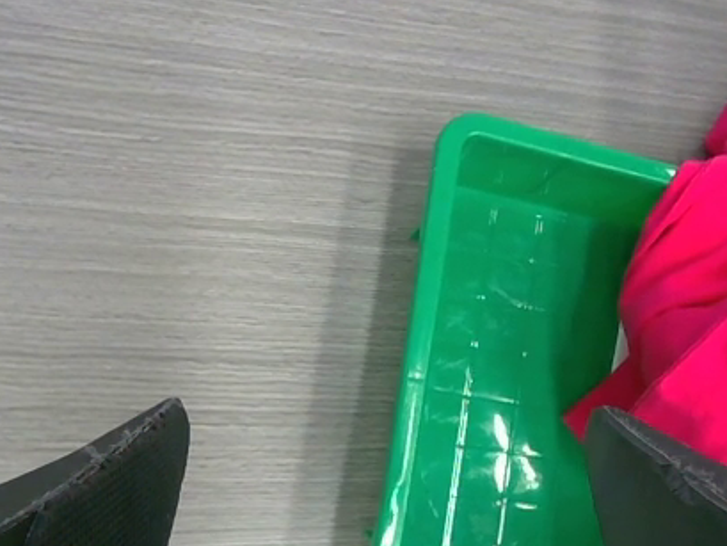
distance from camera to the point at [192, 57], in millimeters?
Close to 365 millimeters.
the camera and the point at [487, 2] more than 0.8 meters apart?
no
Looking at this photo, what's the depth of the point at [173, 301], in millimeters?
Its depth is about 341 millimeters.
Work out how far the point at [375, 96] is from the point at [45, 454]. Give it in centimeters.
Around 23.9 centimeters, point to point.
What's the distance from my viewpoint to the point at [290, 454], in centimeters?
Depth: 33.7 centimeters.
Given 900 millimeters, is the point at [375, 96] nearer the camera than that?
yes
